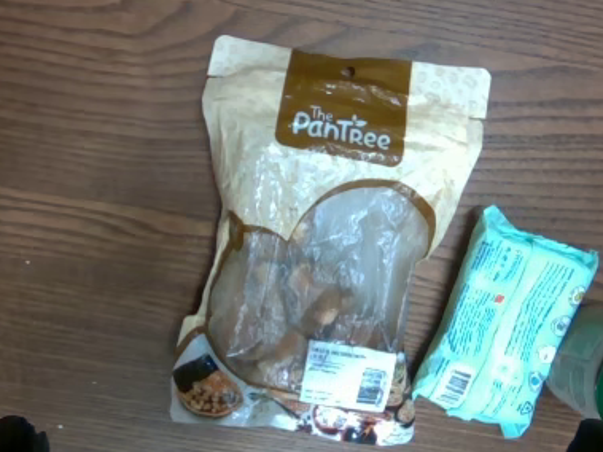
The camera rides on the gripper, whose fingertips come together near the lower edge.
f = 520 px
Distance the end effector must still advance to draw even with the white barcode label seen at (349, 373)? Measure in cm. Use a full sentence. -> The remaining forward travel before the fingers are even with the white barcode label seen at (349, 373) is 16.0 cm.
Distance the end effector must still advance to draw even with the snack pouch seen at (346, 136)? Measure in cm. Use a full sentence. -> The remaining forward travel before the fingers are even with the snack pouch seen at (346, 136) is 20.9 cm.
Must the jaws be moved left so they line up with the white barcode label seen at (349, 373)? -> no
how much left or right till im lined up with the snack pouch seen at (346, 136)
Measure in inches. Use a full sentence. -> For the fingers to line up with the snack pouch seen at (346, 136), the hand should shift 1.2 in right.
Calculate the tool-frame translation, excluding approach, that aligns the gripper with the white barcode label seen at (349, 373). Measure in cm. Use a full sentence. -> In the gripper's own frame, pointing the fingers straight at the white barcode label seen at (349, 373) calls for a shift of 3.3 cm right and 10.7 cm down.
